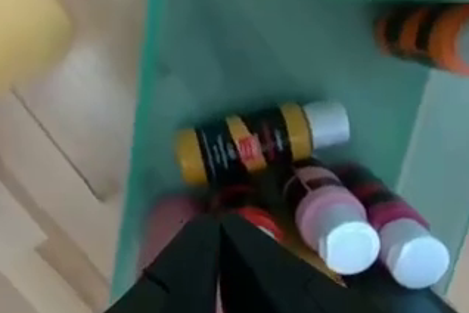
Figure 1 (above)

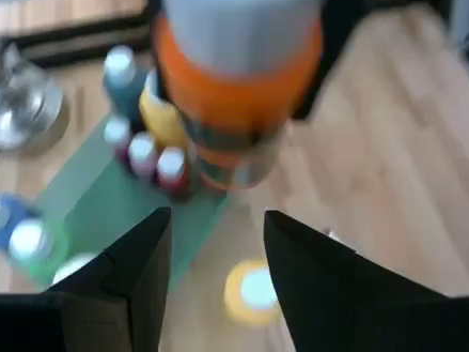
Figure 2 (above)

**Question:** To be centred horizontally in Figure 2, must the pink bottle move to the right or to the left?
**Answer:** right

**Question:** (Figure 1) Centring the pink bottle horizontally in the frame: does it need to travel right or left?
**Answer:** left

